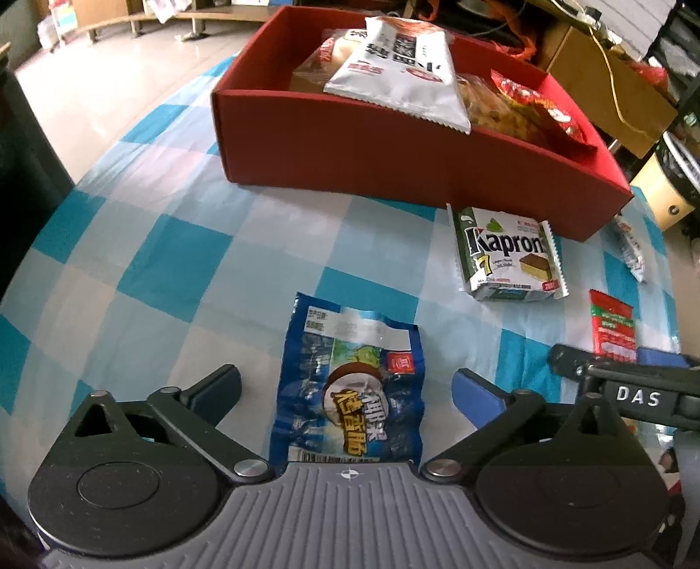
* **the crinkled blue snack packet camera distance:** 14.1 cm.
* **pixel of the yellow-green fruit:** Can't see any yellow-green fruit.
